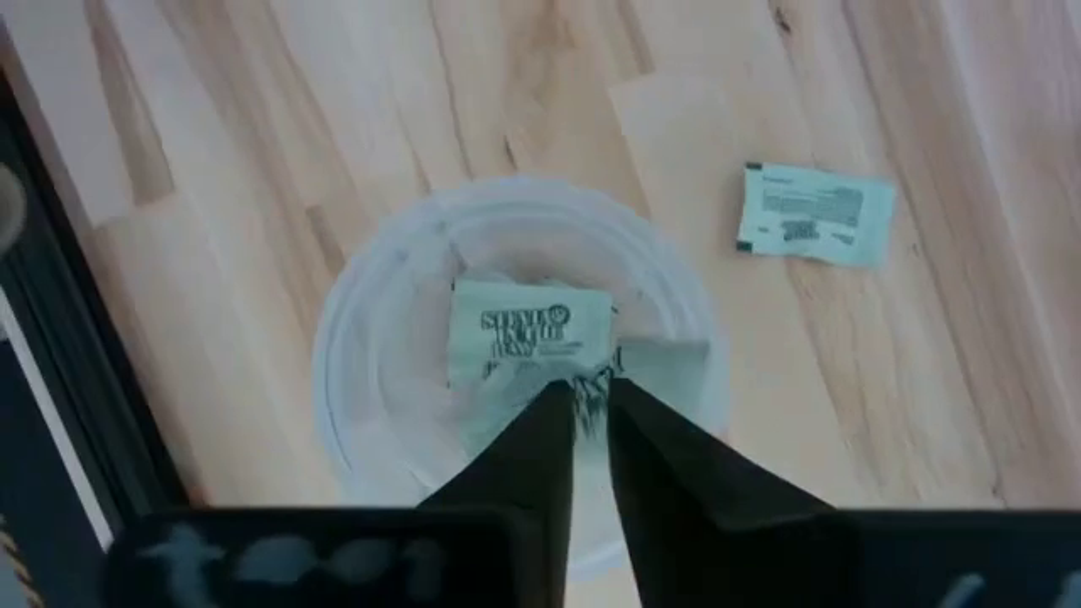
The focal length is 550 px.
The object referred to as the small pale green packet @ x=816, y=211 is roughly 0.059 m long.
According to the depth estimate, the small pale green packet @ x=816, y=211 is 0.217 m from the camera.
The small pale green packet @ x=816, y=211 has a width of 0.034 m.
